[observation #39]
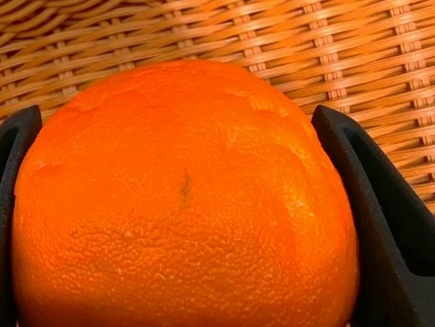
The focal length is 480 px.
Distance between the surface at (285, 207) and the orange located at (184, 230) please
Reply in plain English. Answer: Between the surface at (285, 207) and the orange located at (184, 230), the distance is 17 millimetres.
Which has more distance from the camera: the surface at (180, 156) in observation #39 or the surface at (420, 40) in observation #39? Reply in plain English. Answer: When the surface at (420, 40) in observation #39 and the surface at (180, 156) in observation #39 are compared by camera distance, the farther is the surface at (420, 40) in observation #39.
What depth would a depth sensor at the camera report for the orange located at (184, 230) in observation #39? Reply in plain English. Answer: The image puts the orange located at (184, 230) in observation #39 at a depth of 74 millimetres.
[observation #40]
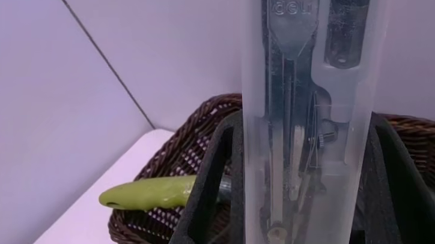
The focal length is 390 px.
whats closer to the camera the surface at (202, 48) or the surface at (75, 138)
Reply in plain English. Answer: Between the surface at (202, 48) and the surface at (75, 138), the lens is nearest to the surface at (202, 48).
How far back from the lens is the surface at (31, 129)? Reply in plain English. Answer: The surface at (31, 129) has a depth from the camera of 557 millimetres.
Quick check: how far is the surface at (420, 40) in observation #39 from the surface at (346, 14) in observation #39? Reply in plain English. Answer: The distance separating the surface at (420, 40) in observation #39 and the surface at (346, 14) in observation #39 is roughly 25 millimetres.
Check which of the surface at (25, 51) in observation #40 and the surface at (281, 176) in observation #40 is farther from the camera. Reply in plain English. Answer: Between the surface at (25, 51) in observation #40 and the surface at (281, 176) in observation #40, the more distant from the lens is the surface at (25, 51) in observation #40.
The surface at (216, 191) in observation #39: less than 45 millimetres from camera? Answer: No
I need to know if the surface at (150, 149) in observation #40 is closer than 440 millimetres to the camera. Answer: No
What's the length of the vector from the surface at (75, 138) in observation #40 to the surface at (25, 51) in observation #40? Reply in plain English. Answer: The surface at (25, 51) in observation #40 lies at a distance from the surface at (75, 138) in observation #40 of about 139 millimetres.
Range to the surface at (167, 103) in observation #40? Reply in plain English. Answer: Relative to the camera, the surface at (167, 103) in observation #40 sits at a depth of 587 millimetres.
